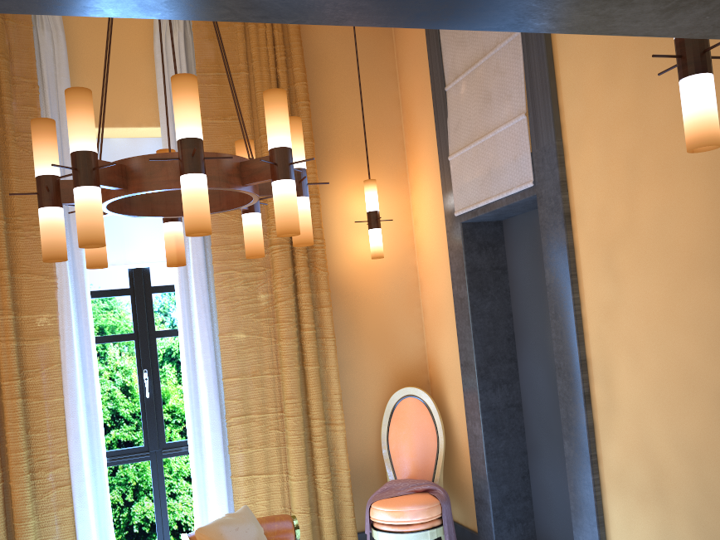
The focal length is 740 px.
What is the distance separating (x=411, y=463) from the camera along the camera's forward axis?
4.81 metres

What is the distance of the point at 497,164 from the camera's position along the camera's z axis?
13.2ft

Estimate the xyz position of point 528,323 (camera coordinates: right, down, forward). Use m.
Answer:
(1.01, 0.32, 4.39)

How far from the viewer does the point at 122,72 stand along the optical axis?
477 cm

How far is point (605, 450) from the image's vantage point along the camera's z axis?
336 cm

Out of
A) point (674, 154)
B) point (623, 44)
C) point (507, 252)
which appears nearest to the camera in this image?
point (674, 154)

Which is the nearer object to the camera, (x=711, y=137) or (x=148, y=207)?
(x=711, y=137)

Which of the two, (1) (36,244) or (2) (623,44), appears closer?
(2) (623,44)

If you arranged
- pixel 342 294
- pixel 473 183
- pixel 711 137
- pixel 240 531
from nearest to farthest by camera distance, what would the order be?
1. pixel 711 137
2. pixel 240 531
3. pixel 473 183
4. pixel 342 294

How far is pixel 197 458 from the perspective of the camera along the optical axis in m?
4.57

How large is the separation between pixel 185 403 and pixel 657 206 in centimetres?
304

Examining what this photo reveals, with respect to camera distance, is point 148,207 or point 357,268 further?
point 357,268

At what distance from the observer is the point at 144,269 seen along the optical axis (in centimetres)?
492

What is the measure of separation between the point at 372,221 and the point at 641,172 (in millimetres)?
2194

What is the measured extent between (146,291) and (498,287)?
2.31 m

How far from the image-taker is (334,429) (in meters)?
4.78

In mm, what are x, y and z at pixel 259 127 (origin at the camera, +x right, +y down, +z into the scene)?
(-656, -926, 4834)

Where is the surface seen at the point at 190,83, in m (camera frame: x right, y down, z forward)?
(-0.56, -0.62, 2.46)

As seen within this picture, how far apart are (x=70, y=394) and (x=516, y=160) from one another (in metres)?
2.87

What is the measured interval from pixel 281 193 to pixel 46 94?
101 inches

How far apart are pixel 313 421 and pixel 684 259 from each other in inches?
104

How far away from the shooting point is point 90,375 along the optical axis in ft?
14.5

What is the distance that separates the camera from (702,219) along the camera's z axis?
8.98 feet
